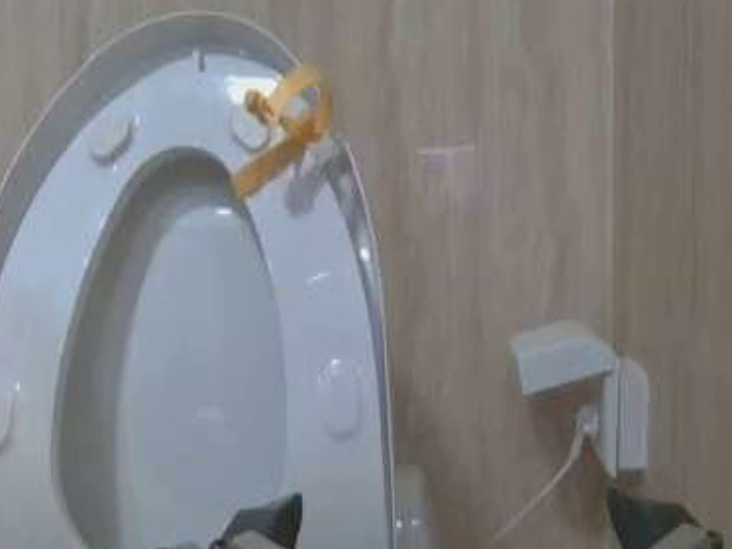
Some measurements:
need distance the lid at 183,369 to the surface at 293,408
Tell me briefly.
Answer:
Best guess: 13.8 centimetres.
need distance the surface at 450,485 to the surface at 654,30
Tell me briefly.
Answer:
Best guess: 53.2 centimetres.
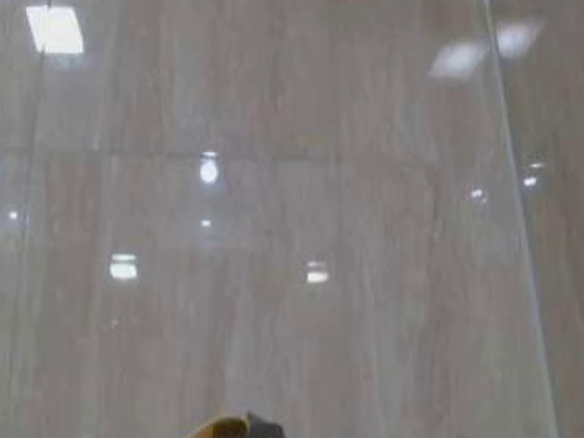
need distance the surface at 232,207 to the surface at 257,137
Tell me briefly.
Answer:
Best guess: 9.1 centimetres.
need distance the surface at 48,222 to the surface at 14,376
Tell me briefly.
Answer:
Best guess: 15.9 centimetres.
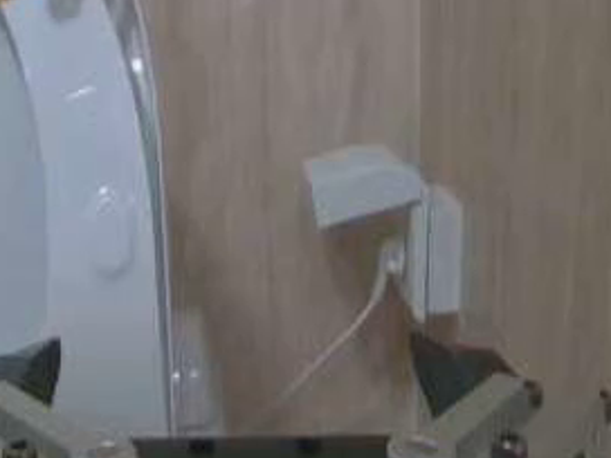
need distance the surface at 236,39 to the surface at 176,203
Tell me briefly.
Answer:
Best guess: 17.2 centimetres.
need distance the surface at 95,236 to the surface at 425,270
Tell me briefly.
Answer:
Best guess: 39.7 centimetres.
